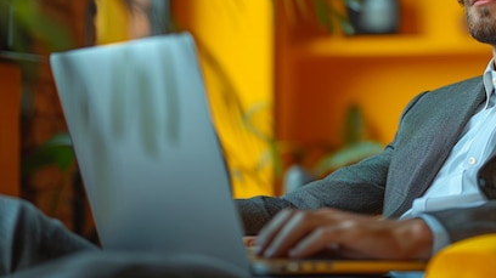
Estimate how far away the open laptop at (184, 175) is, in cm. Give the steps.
Edge pixels: (51, 56), (422, 266)
Physical size ≈ 45.0 cm
Size in pixels = √((422 − 51)² + (266 − 56)²) = 426 px
Focal length ≈ 1740 px
Depth = focal length × physical size ÷ size in pixels = 1740 × 45.0 ÷ 426 = 183.8 cm
